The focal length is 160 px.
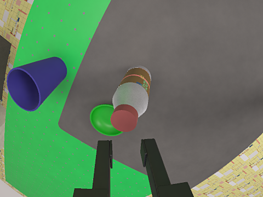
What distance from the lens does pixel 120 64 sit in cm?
29.6

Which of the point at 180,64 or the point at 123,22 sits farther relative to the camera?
the point at 180,64

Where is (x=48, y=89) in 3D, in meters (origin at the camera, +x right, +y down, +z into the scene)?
(-0.139, -0.015, 0.248)

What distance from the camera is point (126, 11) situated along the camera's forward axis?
0.25 metres

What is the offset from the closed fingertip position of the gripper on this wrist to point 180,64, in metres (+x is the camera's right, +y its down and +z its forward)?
(0.092, -0.104, 0.133)

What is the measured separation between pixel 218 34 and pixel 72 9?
0.27m

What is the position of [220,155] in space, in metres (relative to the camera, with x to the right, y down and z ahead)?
(0.233, 0.145, 0.361)

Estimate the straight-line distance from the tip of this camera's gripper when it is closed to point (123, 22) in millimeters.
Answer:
208

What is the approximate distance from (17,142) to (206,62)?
64.7 cm

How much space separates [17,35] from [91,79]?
3.921 feet

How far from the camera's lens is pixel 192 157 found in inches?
14.83

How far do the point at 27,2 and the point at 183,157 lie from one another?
1.35 metres

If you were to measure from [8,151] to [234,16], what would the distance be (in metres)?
0.88

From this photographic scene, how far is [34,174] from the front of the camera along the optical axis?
0.59 meters

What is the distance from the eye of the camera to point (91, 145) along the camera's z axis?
1.346ft

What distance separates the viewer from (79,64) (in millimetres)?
309

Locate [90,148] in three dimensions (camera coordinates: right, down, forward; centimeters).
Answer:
(-11.1, 13.7, 41.8)

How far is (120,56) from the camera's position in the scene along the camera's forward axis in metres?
0.29

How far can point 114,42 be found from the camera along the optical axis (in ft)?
0.91

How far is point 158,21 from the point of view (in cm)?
24.9

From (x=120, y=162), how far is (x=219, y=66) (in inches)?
13.42
